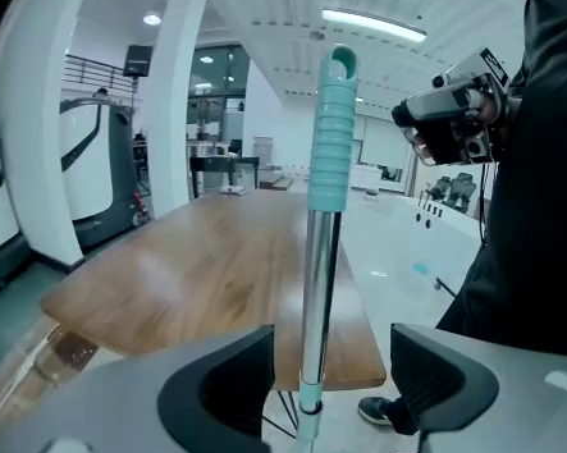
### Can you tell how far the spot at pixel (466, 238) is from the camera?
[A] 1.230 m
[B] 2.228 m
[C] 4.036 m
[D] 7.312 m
A

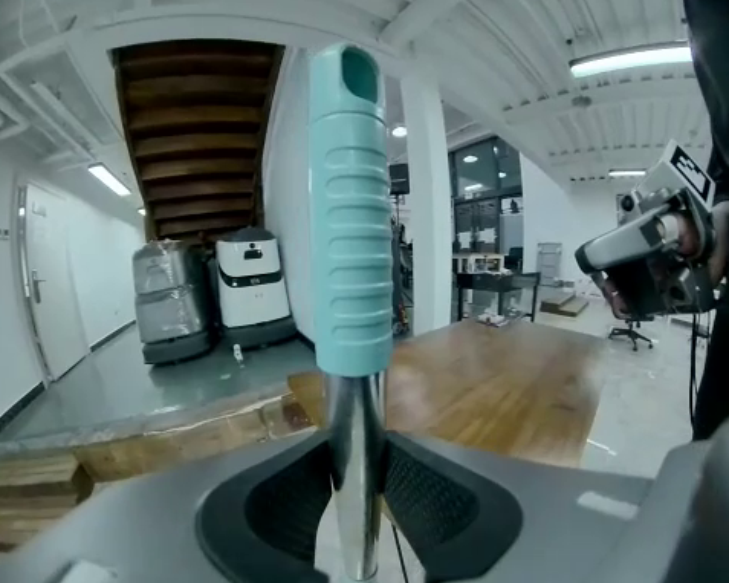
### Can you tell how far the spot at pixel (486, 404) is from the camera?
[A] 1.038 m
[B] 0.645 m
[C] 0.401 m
C

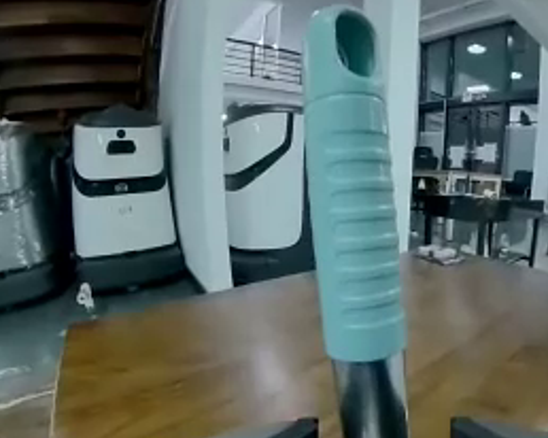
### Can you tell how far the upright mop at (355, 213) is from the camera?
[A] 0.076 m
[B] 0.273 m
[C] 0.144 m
A

